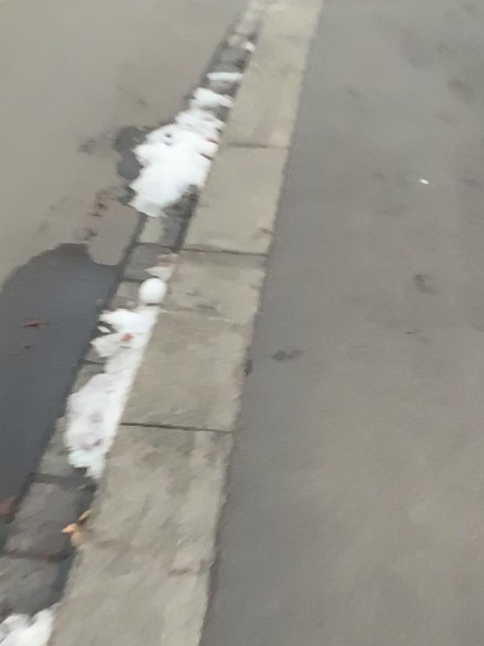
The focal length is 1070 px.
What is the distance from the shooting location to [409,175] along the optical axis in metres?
3.33

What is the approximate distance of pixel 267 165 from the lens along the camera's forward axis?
133 inches

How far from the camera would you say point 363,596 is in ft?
5.85

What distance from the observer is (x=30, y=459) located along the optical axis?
222 cm

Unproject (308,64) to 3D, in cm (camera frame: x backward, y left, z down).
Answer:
(-427, -26, -103)

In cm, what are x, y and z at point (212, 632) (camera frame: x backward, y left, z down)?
(-170, 5, 49)

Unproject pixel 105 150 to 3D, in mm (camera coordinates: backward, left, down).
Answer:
(-3696, 471, -595)

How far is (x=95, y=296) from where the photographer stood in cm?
282

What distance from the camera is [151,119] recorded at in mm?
3937

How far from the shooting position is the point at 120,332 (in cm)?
266

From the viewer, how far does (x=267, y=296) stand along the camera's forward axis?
265 centimetres

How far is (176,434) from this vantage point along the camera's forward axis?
2.15 m
